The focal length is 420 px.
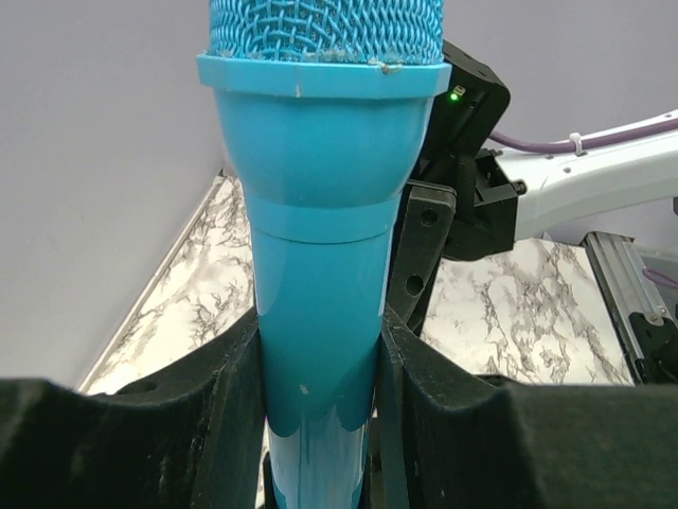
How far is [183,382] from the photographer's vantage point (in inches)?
3.10

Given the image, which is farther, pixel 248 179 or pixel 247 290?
pixel 247 290

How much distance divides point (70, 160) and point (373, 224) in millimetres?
440

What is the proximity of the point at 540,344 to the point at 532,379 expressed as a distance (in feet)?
0.226

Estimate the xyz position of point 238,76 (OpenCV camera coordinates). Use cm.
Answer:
(-1.7, -3.1, 6.9)

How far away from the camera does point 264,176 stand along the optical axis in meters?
0.080

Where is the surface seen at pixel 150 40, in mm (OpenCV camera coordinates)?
(-236, -270, 507)

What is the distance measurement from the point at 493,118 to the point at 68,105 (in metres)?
0.389

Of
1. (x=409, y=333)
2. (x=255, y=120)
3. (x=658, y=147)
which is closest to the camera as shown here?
(x=255, y=120)

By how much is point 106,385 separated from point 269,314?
490 millimetres

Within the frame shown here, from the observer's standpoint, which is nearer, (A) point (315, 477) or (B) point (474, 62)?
(A) point (315, 477)

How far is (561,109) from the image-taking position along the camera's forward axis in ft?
2.189

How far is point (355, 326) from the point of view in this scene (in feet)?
0.328

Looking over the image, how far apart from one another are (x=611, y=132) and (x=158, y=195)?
560 mm

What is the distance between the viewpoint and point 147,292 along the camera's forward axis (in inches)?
23.36

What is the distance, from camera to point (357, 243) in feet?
0.293

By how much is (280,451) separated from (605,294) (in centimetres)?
75.4

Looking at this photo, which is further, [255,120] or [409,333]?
[409,333]

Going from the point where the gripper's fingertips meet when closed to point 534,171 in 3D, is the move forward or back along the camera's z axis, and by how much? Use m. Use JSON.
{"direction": "forward", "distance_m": 0.154}

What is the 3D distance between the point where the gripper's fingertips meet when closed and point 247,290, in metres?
0.490

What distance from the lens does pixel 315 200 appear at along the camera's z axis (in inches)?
3.20

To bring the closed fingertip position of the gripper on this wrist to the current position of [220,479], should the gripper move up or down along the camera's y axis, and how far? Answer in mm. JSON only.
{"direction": "down", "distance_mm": 23}

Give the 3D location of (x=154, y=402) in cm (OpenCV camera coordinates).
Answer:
(-2.8, 2.1, 6.1)

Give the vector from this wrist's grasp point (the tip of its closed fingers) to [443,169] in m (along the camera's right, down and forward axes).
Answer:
(0.074, -0.079, 0.127)

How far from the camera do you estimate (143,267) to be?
60.2 cm

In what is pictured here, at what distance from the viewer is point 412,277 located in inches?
7.89

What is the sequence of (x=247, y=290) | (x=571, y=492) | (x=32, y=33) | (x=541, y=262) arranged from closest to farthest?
1. (x=571, y=492)
2. (x=32, y=33)
3. (x=247, y=290)
4. (x=541, y=262)
